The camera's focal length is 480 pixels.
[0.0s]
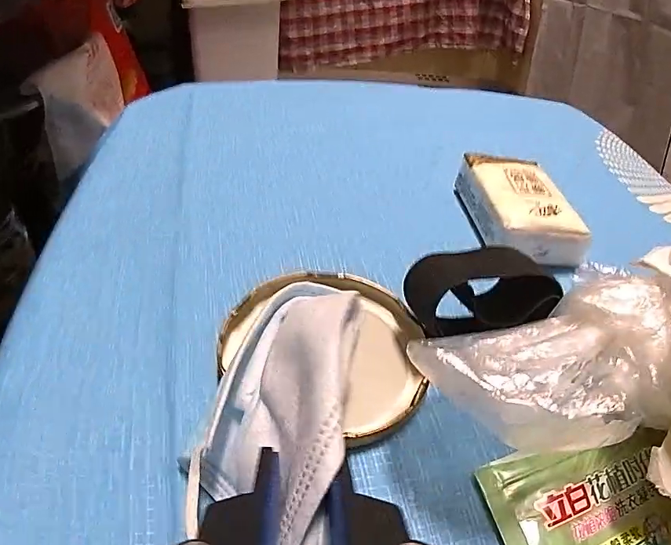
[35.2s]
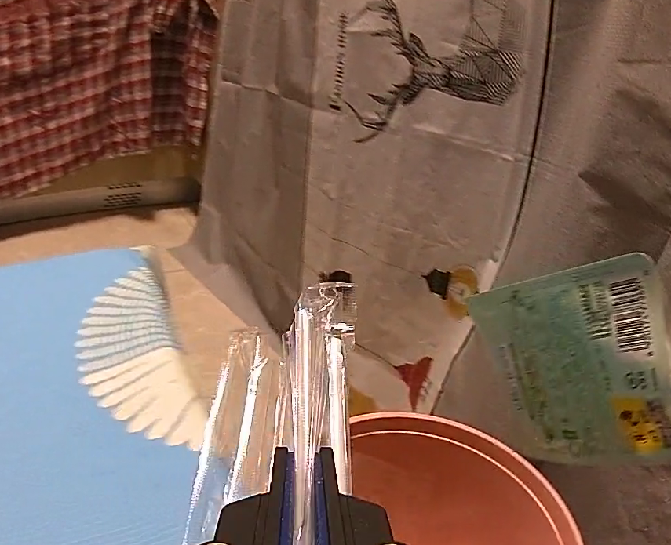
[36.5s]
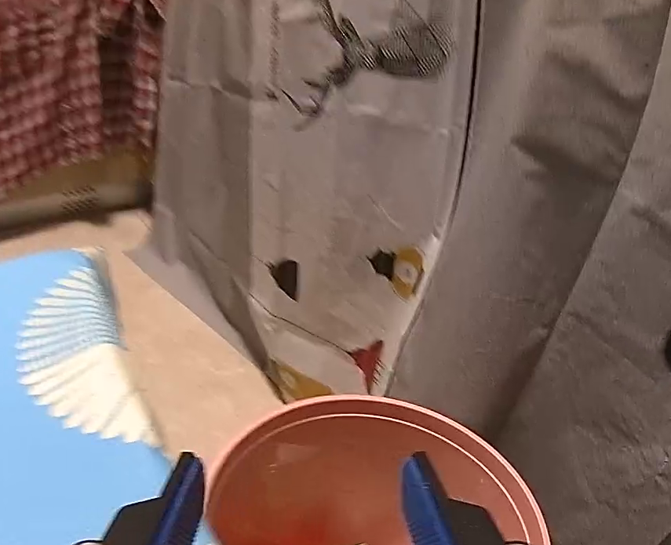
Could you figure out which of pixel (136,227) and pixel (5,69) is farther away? pixel (136,227)
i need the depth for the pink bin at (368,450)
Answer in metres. roughly 0.398 m
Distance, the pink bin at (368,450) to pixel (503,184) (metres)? roughly 0.246 m
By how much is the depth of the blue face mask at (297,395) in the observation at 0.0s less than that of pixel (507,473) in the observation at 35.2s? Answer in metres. 0.248 m
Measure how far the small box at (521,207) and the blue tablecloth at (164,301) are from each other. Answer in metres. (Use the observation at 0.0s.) roughly 0.177 m
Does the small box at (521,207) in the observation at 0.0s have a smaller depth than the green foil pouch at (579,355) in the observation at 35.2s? no
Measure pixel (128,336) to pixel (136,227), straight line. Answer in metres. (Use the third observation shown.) roughly 0.457 m
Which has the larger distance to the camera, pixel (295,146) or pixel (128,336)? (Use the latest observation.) pixel (128,336)
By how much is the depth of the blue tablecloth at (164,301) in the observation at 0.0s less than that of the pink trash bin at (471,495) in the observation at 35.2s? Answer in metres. 0.190 m
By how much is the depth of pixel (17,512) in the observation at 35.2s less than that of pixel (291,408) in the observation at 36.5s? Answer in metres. 0.160 m
